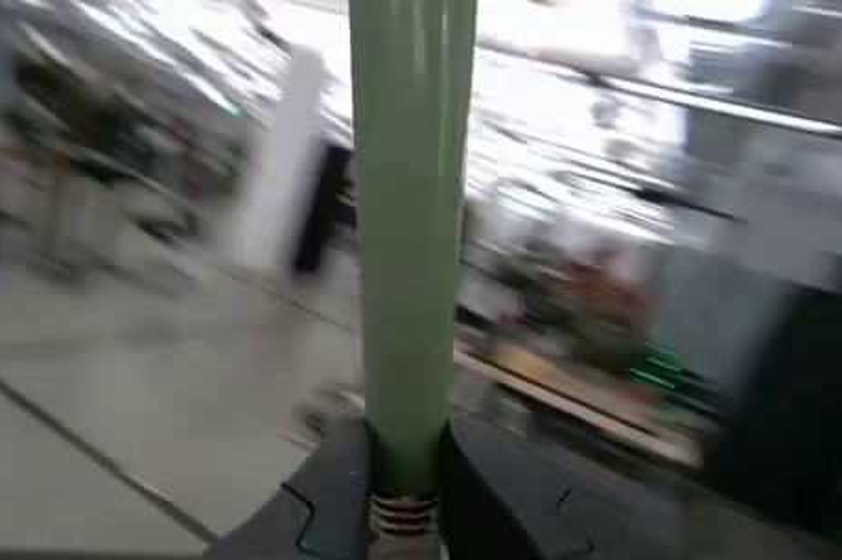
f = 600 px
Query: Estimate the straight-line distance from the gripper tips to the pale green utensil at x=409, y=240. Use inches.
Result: 1.6 in.
